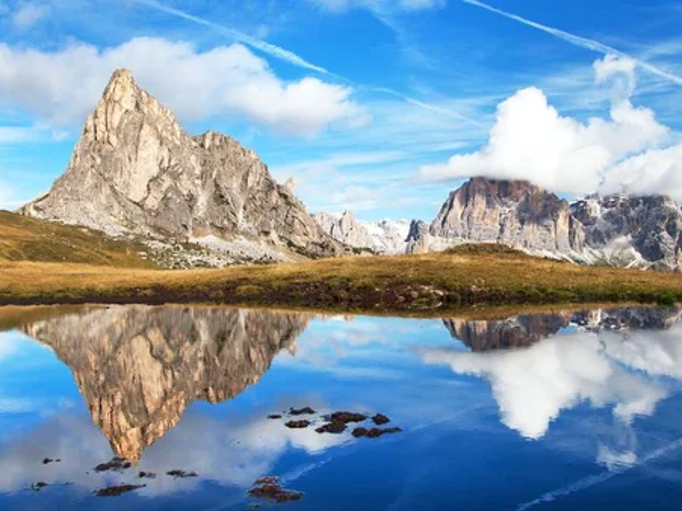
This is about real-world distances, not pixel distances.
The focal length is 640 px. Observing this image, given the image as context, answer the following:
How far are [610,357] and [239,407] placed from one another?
1036 inches

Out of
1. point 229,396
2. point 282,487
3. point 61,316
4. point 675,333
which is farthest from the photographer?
point 61,316

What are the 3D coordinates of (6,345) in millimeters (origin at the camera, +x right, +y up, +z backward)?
(-29621, -8016, -59178)

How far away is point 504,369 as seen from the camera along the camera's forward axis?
1637 inches

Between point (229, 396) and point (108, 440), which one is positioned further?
point (229, 396)

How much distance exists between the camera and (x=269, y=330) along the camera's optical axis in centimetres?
6248

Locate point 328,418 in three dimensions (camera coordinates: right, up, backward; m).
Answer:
(-0.60, -8.27, -32.76)

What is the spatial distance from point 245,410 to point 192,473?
9610mm

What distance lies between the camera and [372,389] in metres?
39.5

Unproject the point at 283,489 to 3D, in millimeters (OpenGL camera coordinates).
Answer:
(-2035, -8348, -23117)

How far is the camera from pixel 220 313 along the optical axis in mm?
75124

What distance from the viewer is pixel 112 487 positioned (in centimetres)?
2390

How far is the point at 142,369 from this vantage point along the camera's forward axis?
145 ft

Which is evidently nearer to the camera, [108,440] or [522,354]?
[108,440]

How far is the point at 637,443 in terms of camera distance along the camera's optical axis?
26911 mm

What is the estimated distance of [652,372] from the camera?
40.3m

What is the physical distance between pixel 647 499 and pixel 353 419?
48.6 ft

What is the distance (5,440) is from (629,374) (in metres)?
35.2

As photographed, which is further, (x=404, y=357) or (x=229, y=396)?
(x=404, y=357)

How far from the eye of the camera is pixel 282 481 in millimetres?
24002

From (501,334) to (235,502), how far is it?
36819 mm

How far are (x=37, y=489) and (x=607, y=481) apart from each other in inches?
820

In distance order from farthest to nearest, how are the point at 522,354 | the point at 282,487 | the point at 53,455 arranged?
the point at 522,354, the point at 53,455, the point at 282,487
